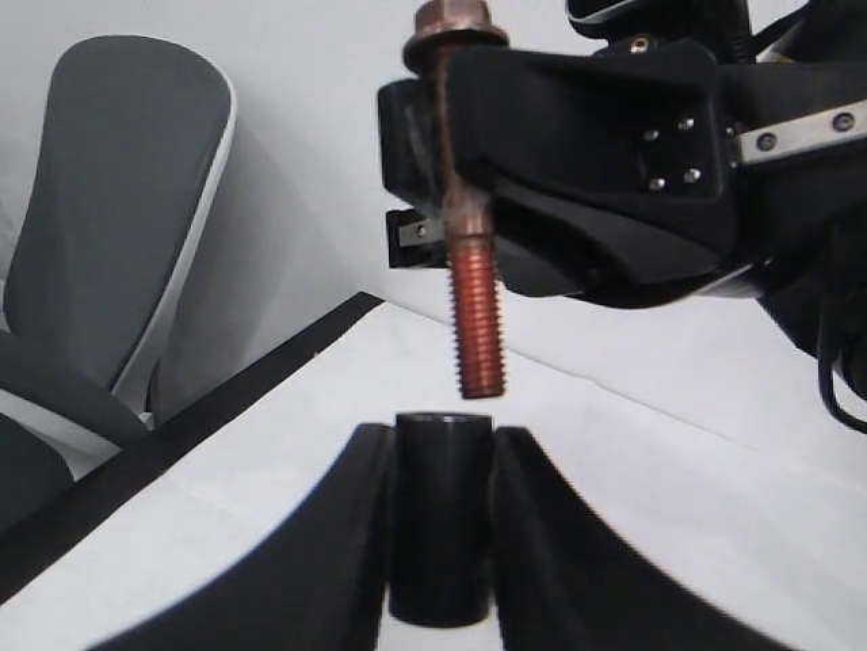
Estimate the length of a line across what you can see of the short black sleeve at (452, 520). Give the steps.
Real size: about 1.5 cm
Edges: (393, 519), (489, 521)
Size in the image = sqrt((489 - 393)^2 + (521 - 519)^2) = 96 px
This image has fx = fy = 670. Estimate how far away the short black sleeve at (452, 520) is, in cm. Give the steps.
Distance from the camera = focal length * real size / size in the image = 670 * 1.5 / 96 = 10.5 cm
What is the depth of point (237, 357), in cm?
96.4
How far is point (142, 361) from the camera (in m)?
0.69
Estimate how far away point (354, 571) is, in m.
0.07
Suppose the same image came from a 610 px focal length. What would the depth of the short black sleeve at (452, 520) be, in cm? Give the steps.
Distance from the camera = focal length * real size / size in the image = 610 * 1.5 / 96 = 9.5 cm
